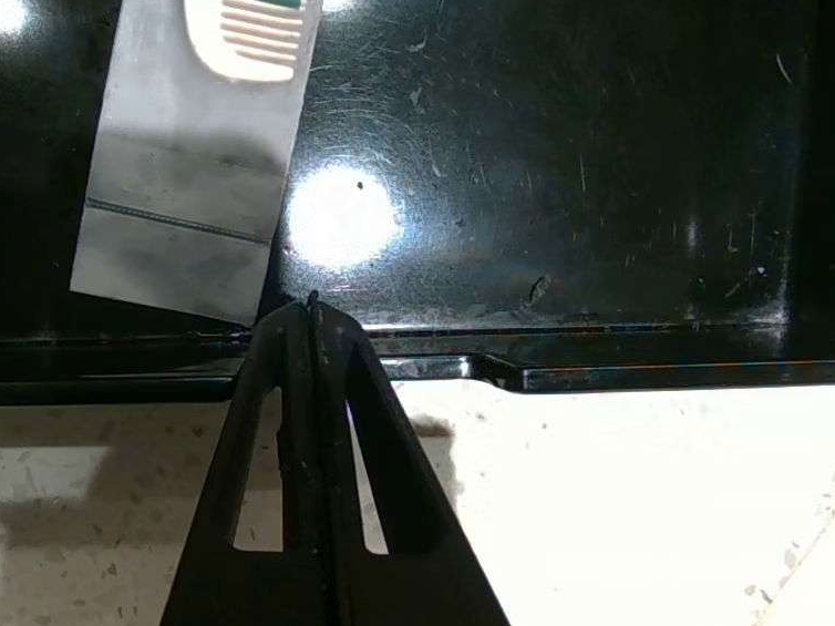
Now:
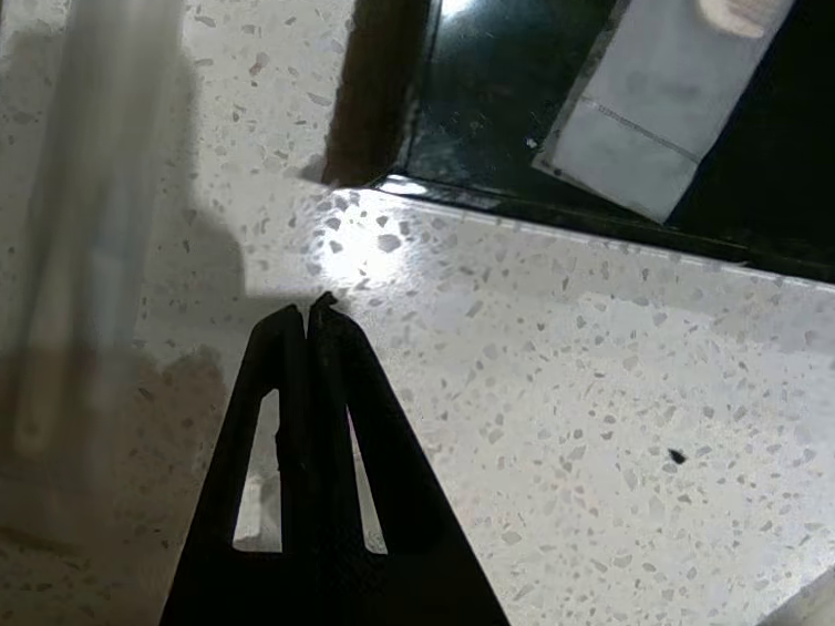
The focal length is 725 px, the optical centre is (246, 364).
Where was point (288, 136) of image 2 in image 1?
out of view
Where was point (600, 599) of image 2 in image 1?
out of view
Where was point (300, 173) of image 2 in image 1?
out of view
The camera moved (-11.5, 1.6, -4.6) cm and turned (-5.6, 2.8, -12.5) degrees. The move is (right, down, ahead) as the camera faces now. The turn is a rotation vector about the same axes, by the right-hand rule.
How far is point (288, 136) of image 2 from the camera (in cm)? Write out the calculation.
Same point in image 1: out of view, so can't triangulate
Depth by eye: about 20.2 cm
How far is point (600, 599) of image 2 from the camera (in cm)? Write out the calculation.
Same point in image 1: out of view, so can't triangulate
Depth by eye: about 23.4 cm
